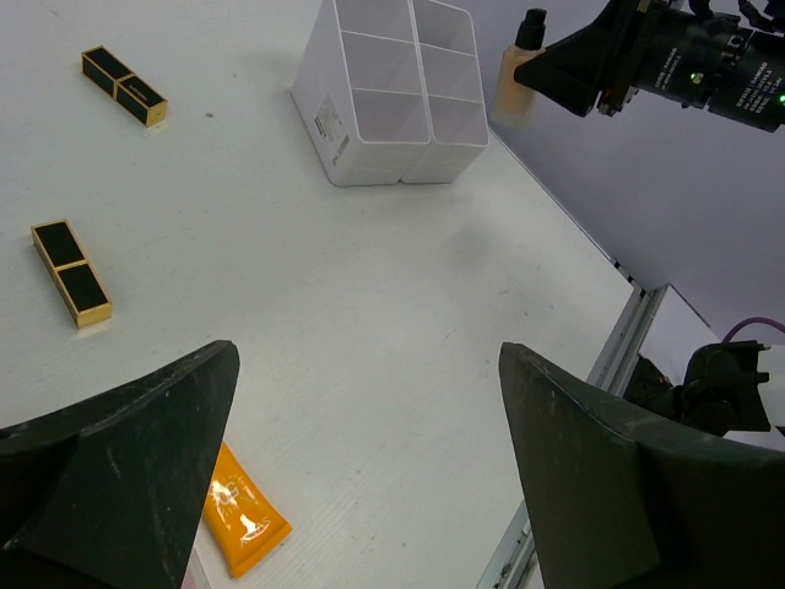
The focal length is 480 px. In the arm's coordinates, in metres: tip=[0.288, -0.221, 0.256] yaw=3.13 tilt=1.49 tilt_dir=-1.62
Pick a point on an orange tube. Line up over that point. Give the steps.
Orange tube: at (247, 524)
Where the gripper would land: (219, 492)
Offset right in the picture ≈ 0.021 m
Offset up in the picture ≈ -0.018 m
Picture right, in the arm's axes = (cos(yaw), sin(yaw)) = (cos(3.13), sin(3.13)) = (-1.000, 0.012)
Picture up, in the arm's axes = (-sin(yaw), cos(yaw)) = (-0.012, -1.000)
Move = offset right × picture right + offset up × picture up = 0.021 × (-1.000, 0.012) + (-0.018) × (-0.012, -1.000) = (-0.021, 0.018) m
New position = tip + move = (0.288, -0.221) + (-0.021, 0.018) = (0.267, -0.203) m
Distance to move = √((-0.021)² + 0.018²) = 0.028 m
Lined up already (within 0.02 m)? 0.028 ≥ 0.02, so no
